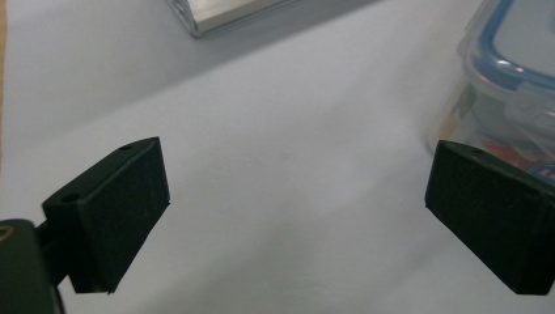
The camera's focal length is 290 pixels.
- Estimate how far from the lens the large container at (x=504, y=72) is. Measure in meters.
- 0.102 m
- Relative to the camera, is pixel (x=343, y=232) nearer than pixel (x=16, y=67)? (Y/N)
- Y
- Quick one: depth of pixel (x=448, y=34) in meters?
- 0.218 m
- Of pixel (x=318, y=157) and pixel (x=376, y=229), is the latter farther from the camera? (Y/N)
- N
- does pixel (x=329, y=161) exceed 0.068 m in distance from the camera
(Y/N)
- Y
